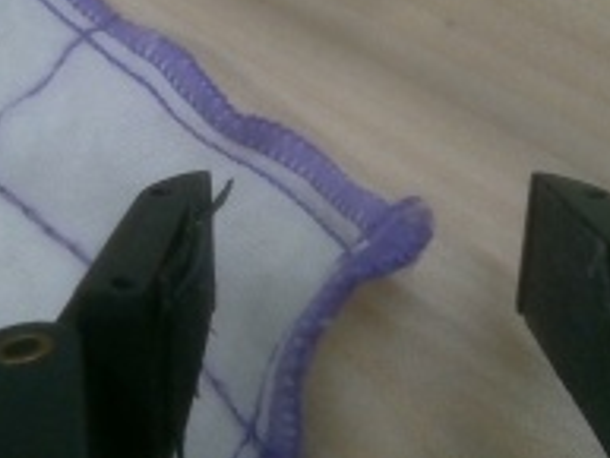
<question>I want to know how far the surface at (488, 200) is from the camera. Report lengths in meters. No need to be exact. Digits only.</question>
<answer>0.13</answer>
<question>What's the distance from my viewpoint to the surface at (143, 301), in meters? No need to be exact. Digits only.</question>
<answer>0.07</answer>
<question>Distance of the surface at (583, 175) from the lens, in meters? No need to be exact. Digits only.</question>
<answer>0.13</answer>
<question>which one closer to camera, the surface at (36, 418) or the surface at (83, 232)?</question>
<answer>surface at (36, 418)</answer>
